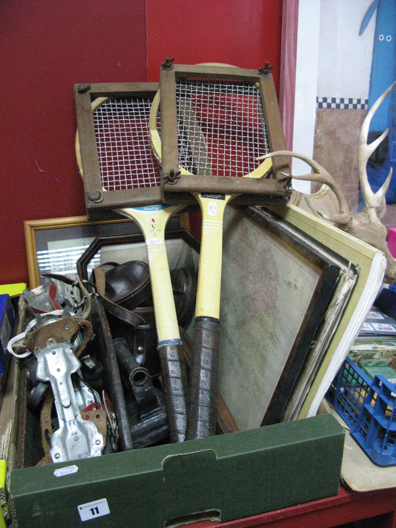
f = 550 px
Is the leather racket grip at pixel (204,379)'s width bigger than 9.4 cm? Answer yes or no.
no

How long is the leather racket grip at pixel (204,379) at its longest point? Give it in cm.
approximately 18.1 cm

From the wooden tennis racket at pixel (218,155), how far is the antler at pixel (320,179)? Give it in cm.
approximately 25.0 cm

